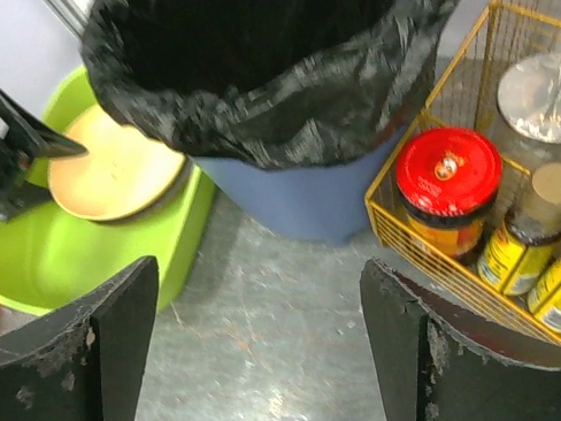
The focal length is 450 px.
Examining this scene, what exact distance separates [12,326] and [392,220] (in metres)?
0.51

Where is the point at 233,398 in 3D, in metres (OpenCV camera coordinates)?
(-0.047, 0.190, 0.450)

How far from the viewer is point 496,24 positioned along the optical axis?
33.0 centimetres

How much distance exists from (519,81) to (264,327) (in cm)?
32.2

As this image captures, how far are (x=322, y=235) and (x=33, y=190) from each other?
37.1cm

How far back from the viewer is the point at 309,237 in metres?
0.46

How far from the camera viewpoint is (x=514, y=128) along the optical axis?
0.29 m

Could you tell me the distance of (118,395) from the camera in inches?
4.23

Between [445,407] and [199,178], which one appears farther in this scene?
[199,178]

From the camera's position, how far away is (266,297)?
487mm

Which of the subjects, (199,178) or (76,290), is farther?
(76,290)

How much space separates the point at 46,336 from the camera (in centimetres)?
8.3

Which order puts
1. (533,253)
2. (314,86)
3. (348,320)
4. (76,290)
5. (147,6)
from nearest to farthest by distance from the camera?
(314,86)
(533,253)
(147,6)
(348,320)
(76,290)

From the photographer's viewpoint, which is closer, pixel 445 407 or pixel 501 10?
pixel 445 407

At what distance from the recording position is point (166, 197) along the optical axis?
1.822 ft

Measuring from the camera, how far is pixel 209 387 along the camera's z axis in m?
0.46

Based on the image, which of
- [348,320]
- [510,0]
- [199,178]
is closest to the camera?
[510,0]

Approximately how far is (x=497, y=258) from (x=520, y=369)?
306mm

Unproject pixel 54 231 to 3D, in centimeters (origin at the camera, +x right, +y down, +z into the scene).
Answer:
(-31.6, 3.0, 61.4)

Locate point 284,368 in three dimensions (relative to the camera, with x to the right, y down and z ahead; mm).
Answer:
(4, 158, 449)

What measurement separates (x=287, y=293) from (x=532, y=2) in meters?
0.34

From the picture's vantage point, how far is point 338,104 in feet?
0.79
